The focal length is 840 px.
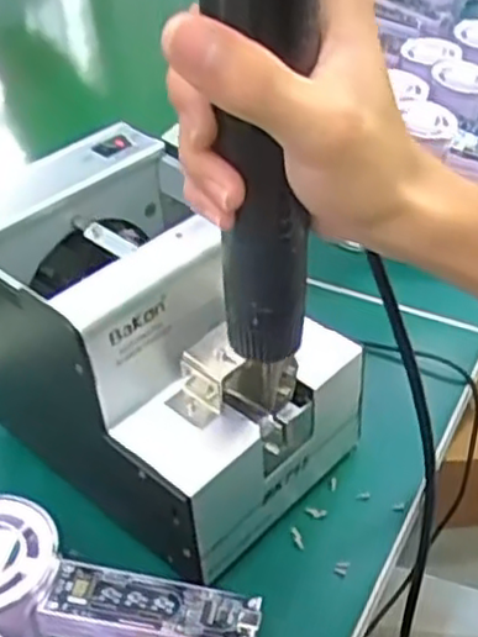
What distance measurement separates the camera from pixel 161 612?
14.69 inches

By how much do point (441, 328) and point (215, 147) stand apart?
269 mm

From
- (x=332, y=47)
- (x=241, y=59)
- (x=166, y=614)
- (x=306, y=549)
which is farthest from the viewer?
(x=306, y=549)

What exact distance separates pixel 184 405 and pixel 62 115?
56.46 inches

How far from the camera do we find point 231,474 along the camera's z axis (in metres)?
0.39

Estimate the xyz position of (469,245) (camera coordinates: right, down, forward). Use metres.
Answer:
(0.088, -0.028, 0.311)

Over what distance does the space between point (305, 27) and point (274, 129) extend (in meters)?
0.04

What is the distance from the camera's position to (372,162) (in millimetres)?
278

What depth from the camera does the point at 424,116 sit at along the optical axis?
25.60 inches

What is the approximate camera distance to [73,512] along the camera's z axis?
1.513 feet

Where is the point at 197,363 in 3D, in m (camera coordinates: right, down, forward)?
(-0.019, 0.021, 0.392)

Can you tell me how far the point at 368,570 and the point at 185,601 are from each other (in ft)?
0.35

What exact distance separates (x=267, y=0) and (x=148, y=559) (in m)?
0.28

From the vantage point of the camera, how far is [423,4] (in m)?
0.92

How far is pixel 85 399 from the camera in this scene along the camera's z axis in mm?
381

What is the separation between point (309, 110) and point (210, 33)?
0.04 metres

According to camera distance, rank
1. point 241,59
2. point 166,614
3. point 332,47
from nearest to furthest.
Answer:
point 241,59
point 332,47
point 166,614

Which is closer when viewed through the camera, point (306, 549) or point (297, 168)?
point (297, 168)

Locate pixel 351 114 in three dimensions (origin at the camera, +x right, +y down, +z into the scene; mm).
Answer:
(36, -66, 266)

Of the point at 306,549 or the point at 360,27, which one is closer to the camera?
the point at 360,27

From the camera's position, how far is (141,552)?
433 millimetres

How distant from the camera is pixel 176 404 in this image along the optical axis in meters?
0.40
